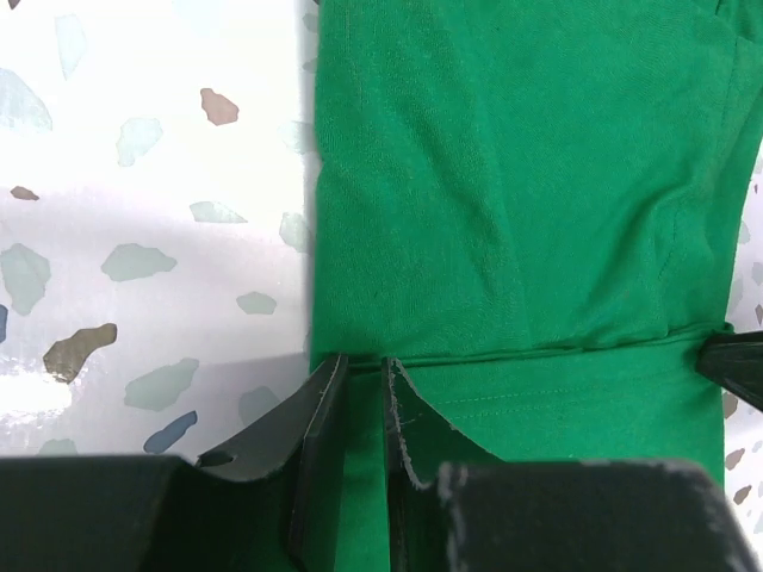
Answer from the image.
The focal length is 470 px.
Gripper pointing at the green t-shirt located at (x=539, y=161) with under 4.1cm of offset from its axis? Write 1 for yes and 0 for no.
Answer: 0
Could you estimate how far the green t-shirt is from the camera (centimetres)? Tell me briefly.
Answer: Somewhere near 17.7cm.
